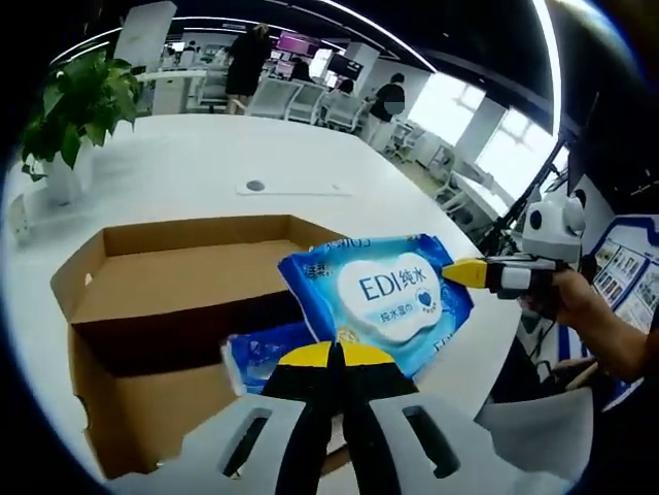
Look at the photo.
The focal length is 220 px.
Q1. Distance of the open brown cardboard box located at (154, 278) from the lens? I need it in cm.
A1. 16.0

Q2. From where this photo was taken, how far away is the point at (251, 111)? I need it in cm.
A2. 158.7

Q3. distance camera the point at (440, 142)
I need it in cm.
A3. 431.1

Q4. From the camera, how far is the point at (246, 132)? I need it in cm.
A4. 62.5

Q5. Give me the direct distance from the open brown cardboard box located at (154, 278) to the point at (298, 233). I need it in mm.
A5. 204

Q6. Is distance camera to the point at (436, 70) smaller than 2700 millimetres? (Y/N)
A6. N.

